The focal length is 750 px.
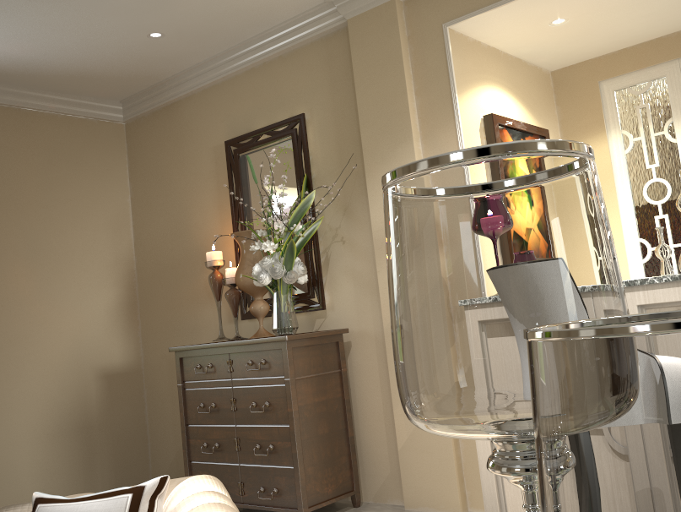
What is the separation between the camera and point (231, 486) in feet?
11.4

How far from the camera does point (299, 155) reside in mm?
3763

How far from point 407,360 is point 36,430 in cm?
381

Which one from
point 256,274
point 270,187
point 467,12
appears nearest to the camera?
point 467,12

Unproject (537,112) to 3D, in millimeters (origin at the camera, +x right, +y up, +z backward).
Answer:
(1023, 742, -3865)

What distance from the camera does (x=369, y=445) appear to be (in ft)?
11.6

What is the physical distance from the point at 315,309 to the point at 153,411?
152 centimetres

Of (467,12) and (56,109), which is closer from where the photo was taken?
(467,12)

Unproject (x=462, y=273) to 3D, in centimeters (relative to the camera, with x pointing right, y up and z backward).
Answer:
(12, -2, -73)

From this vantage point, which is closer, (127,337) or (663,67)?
(663,67)

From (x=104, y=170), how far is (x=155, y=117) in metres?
0.47

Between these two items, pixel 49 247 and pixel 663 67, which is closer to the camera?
pixel 663 67

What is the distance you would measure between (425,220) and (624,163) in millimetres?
3402

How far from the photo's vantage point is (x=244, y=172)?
407cm

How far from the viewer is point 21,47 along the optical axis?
145 inches

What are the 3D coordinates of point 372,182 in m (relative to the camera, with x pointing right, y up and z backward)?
(0.15, 0.34, -3.43)

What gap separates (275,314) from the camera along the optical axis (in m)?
3.37

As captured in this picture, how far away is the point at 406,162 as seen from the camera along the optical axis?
3315 millimetres

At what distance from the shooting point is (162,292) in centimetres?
453

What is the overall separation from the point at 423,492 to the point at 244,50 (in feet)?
7.95

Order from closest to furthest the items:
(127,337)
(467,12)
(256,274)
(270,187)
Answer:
(467,12) → (256,274) → (270,187) → (127,337)

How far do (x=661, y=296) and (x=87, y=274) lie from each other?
130 inches

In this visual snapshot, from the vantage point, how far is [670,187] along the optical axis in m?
3.70
